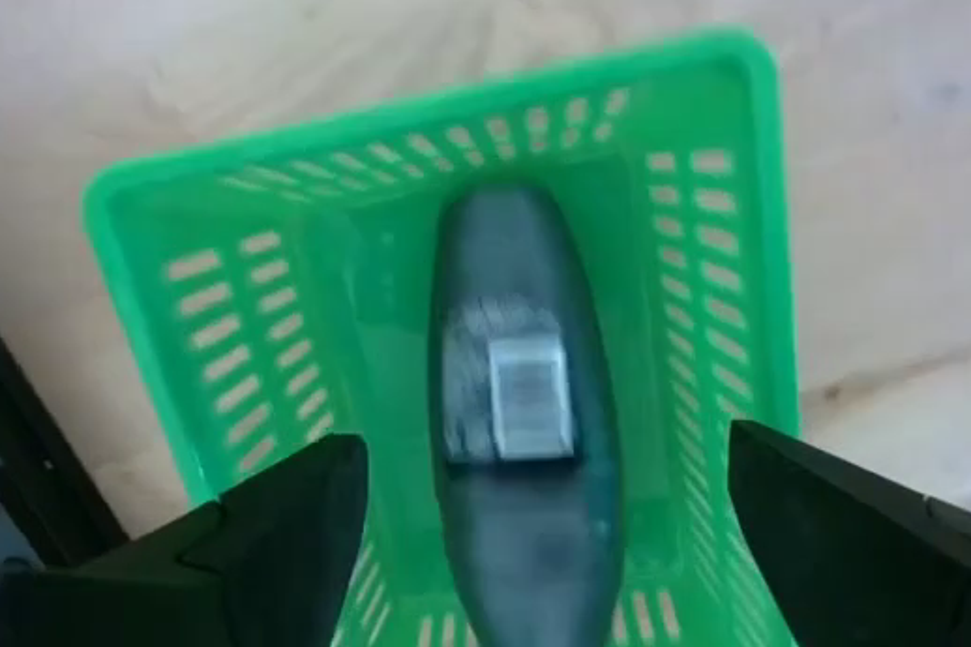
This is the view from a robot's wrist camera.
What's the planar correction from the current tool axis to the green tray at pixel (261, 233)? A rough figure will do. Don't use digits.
Sixty-eight millimetres to the left / twenty-seven millimetres up
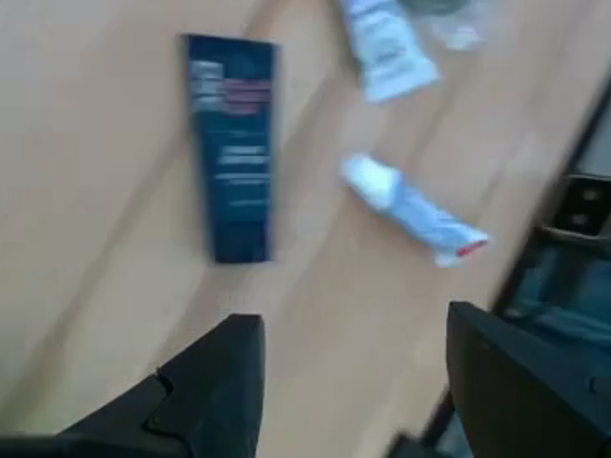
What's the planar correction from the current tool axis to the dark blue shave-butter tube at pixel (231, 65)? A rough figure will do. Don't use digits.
Forty-two millimetres to the left / thirty-nine millimetres up
